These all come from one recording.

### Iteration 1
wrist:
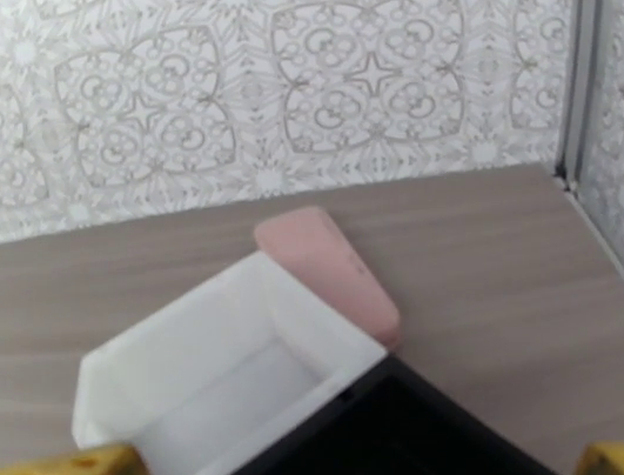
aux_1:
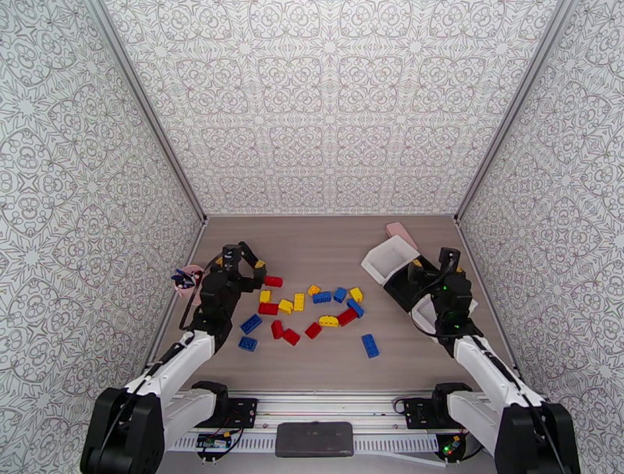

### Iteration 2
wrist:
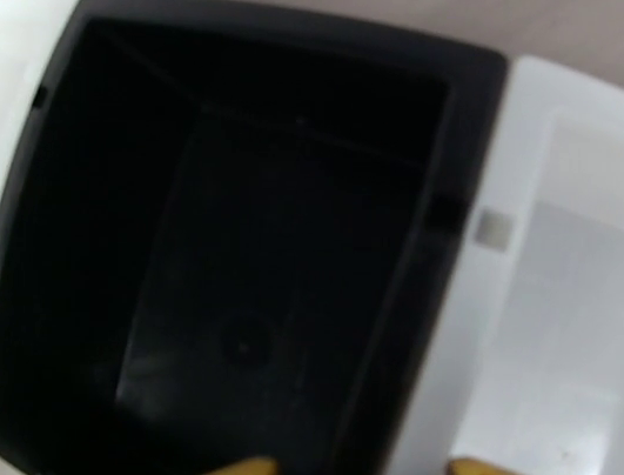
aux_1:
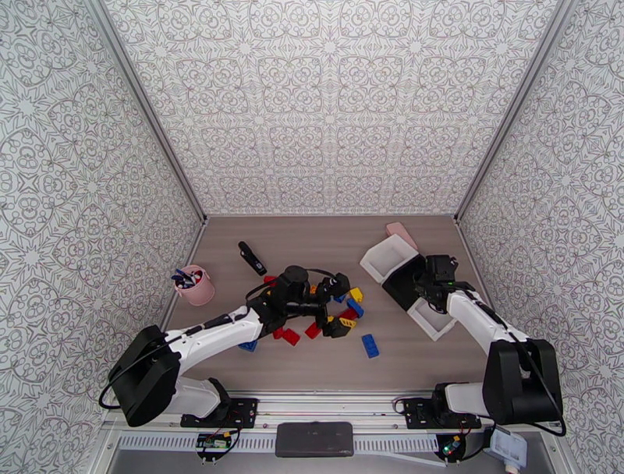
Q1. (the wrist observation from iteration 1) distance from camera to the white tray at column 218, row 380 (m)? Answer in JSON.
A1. {"answer_m": 0.339}

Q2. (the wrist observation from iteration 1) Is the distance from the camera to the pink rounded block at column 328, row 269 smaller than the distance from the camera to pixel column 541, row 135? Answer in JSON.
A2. {"answer": true}

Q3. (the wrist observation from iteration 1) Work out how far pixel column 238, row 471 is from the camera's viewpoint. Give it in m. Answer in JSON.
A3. {"answer_m": 0.207}

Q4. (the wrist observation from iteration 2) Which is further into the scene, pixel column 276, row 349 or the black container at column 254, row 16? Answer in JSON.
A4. {"answer": "pixel column 276, row 349"}

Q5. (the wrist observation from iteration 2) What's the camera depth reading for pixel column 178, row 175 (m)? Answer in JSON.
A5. {"answer_m": 0.181}

